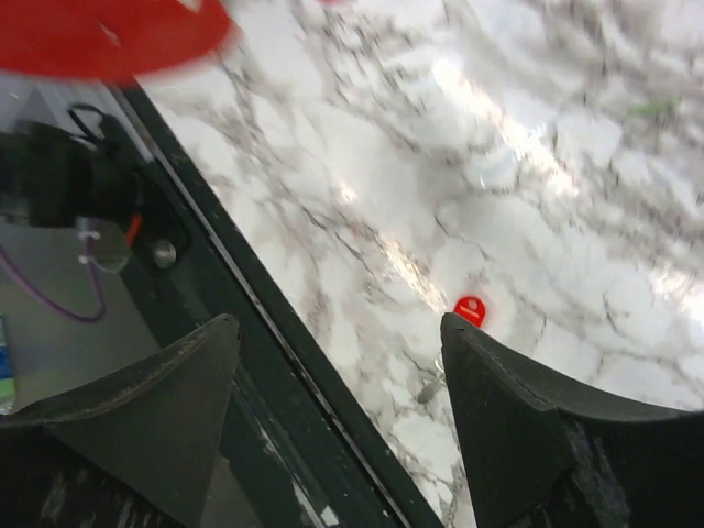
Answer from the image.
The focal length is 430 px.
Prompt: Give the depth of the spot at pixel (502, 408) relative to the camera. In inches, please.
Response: Roughly 3.5 in from the viewpoint.

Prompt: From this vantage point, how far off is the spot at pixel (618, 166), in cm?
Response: The depth is 27.3 cm.

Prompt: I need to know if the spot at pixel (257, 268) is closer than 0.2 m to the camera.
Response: No

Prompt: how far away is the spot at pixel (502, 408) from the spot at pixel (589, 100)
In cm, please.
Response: roughly 26.5 cm

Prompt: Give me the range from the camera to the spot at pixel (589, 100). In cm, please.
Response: The depth is 27.9 cm.

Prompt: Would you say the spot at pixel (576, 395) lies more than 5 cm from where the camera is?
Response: Yes

